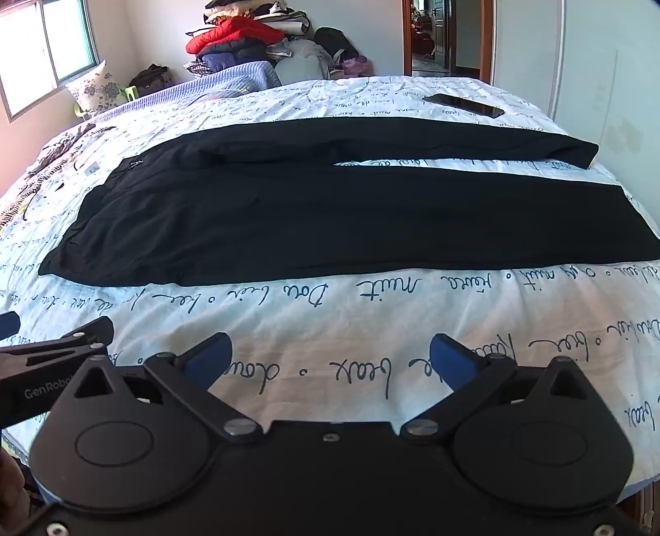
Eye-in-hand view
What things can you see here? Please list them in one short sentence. I can see black pants, a phone, a bed with a printed sheet, a pile of clothes, a cushion, a window, a doorway and a black gripper.
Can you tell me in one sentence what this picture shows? A pair of black pants is laid out flat on a bed in a bedroom, seen from behind a black two-fingered gripper.
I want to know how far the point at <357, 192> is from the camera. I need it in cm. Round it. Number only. 30
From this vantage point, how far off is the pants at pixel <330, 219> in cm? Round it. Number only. 27
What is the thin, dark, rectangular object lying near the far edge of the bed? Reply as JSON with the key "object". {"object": "phone"}
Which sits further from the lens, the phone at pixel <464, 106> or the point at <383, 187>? phone at pixel <464, 106>
